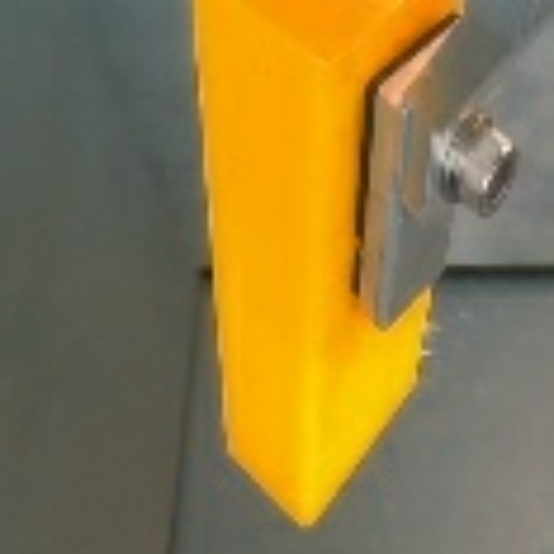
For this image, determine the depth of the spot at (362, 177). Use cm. about 12.5 centimeters
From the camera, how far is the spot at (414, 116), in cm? about 11.0 centimeters
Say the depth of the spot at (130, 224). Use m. about 0.417 meters
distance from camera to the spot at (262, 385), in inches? about 6.1 inches
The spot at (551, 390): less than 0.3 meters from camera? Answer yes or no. no
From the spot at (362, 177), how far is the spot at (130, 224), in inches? about 12.1 inches
